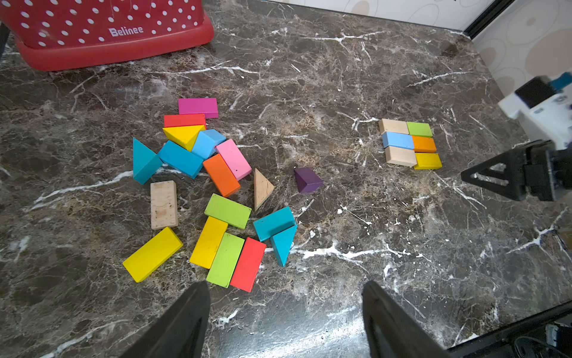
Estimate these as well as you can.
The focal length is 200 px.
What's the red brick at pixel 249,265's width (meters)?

around 0.030 m

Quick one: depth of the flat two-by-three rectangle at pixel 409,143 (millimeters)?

around 411 mm

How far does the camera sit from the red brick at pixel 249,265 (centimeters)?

around 27.1 cm

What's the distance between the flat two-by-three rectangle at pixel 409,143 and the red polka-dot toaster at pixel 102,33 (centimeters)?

around 55.4 cm

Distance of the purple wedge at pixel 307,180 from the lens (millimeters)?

around 314 mm

